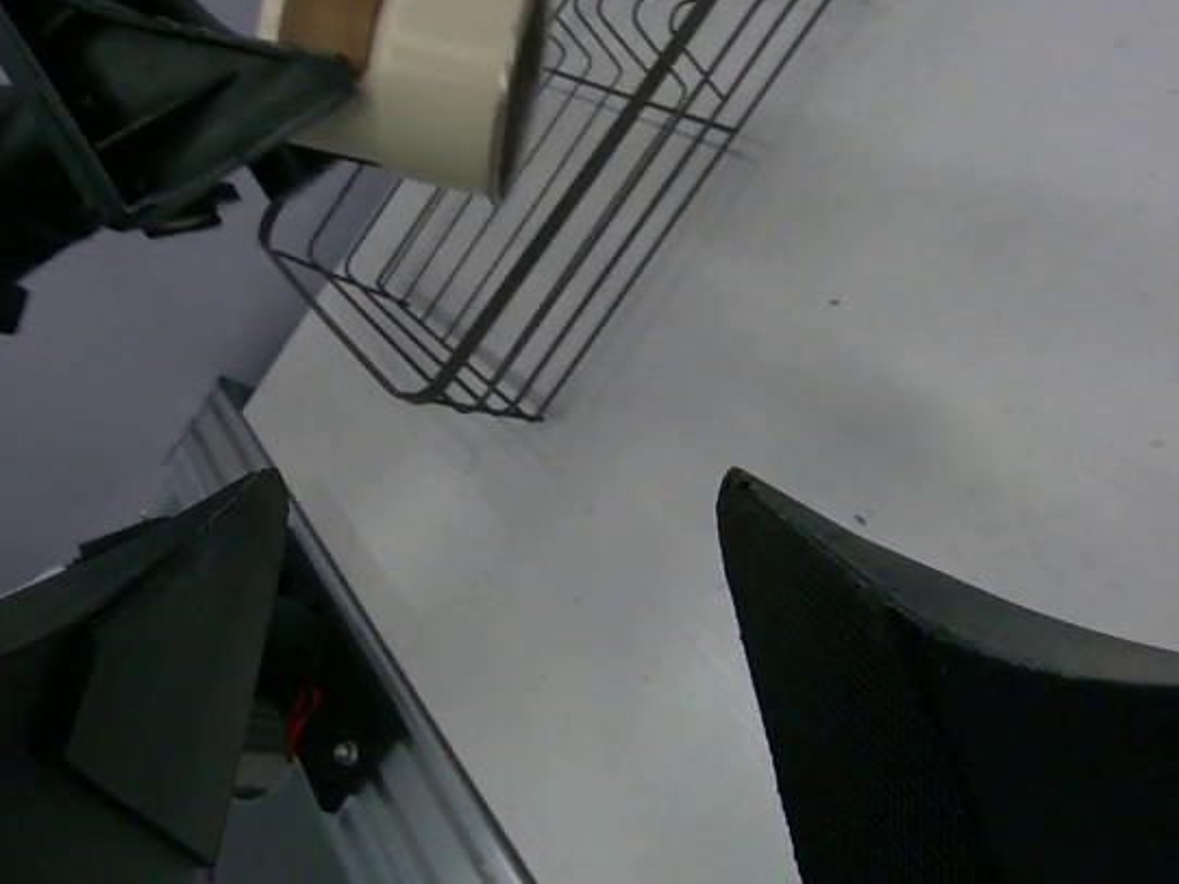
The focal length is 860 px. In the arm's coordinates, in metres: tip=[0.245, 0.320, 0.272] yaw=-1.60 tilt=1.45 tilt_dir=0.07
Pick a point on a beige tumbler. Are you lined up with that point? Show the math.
Beige tumbler: pixel (440, 40)
Spot straight below the gripper: (934, 690)
Offset right in the picture ~ -0.028 m
Offset up in the picture ~ 0.148 m
Picture right, in the arm's axes = (cos(yaw), sin(yaw)) = (cos(-1.60), sin(-1.60)) = (-0.029, -1.000)
Picture up, in the arm's axes = (-sin(yaw), cos(yaw)) = (1.000, -0.029)
Move = offset right * picture right + offset up * picture up = -0.028 * (-0.029, -1.000) + 0.148 * (1.000, -0.029) = (0.149, 0.024) m
Target = tip + move = (0.245, 0.320) + (0.149, 0.024) = (0.394, 0.344) m
Length of the move = sqrt(0.149**2 + 0.024**2) = 0.151 m
Lined up (within 0.02 m)? 0.151 >= 0.02, so no
